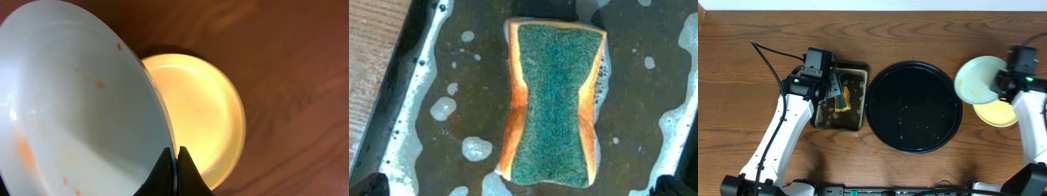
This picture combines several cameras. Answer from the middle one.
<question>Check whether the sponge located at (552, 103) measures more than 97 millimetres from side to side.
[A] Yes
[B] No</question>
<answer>[B] No</answer>
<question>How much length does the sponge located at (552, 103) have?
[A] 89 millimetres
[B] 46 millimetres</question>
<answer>[A] 89 millimetres</answer>
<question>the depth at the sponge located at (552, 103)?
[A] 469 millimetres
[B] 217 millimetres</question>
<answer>[B] 217 millimetres</answer>
